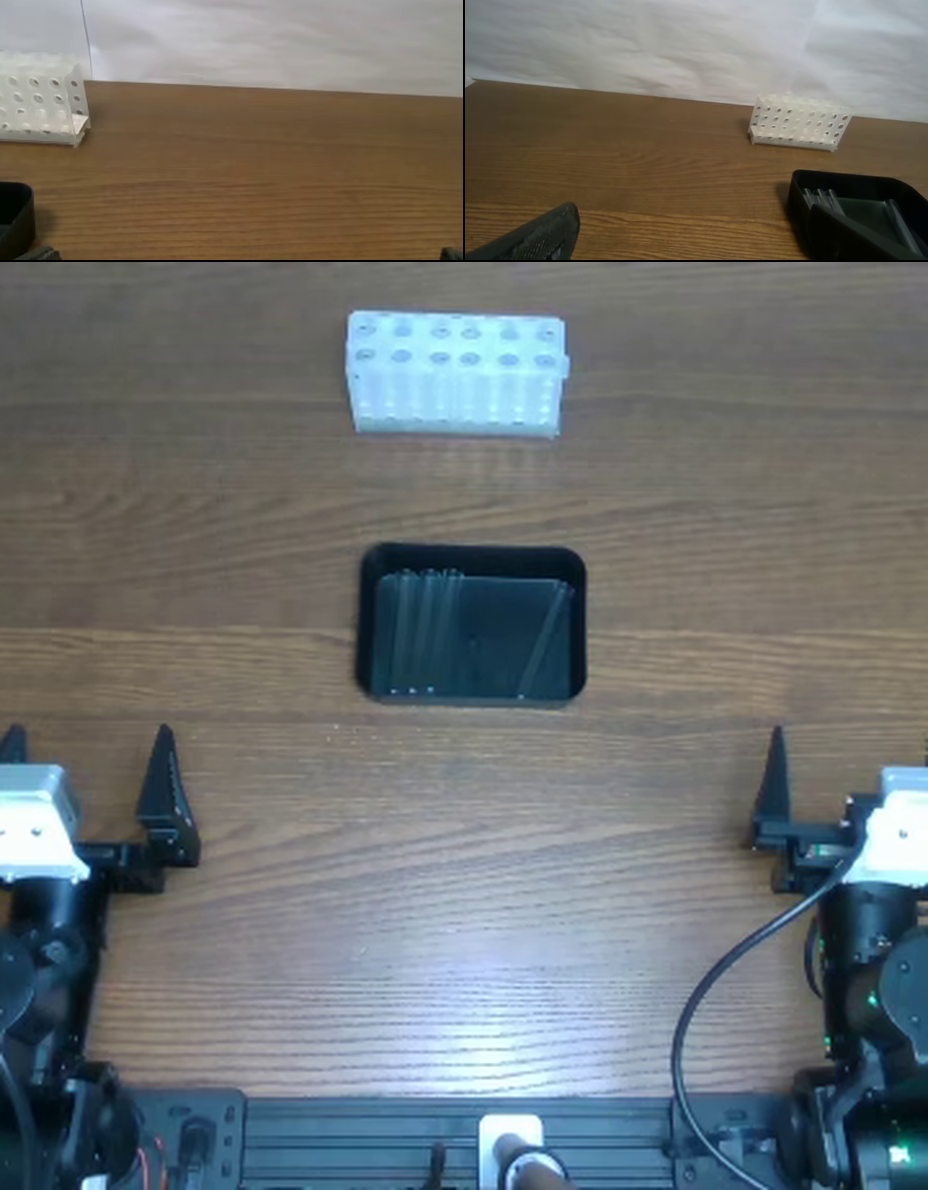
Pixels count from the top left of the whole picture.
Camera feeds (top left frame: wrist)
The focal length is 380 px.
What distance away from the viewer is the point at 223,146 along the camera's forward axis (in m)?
0.471

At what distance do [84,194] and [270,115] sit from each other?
0.897 feet

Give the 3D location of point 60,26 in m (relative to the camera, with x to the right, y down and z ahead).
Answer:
(-0.253, -0.153, 0.587)

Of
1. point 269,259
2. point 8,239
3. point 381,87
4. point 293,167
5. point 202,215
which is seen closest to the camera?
point 8,239

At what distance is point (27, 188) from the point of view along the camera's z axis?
0.315 meters

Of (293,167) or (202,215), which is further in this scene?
(293,167)

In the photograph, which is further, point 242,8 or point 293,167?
point 242,8

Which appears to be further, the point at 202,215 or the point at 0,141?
the point at 0,141

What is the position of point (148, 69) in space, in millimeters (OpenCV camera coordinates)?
(-130, -96, 621)

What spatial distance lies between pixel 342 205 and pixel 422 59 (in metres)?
0.358

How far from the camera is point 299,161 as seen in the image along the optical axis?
447mm

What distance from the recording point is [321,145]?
1.578 ft

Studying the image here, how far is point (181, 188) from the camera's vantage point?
0.394 meters

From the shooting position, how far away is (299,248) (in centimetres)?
32.6

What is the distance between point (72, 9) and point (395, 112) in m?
0.505

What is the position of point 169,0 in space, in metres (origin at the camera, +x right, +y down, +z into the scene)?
(-0.089, -0.187, 0.568)

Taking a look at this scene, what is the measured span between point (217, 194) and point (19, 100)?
0.808ft

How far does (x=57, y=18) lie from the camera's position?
1.908 feet

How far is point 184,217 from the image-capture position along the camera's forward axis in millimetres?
357

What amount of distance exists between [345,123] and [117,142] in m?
0.309

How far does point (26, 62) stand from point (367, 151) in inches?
16.15

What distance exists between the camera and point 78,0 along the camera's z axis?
57.0 cm

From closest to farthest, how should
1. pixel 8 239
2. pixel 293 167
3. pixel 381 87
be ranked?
1. pixel 8 239
2. pixel 293 167
3. pixel 381 87
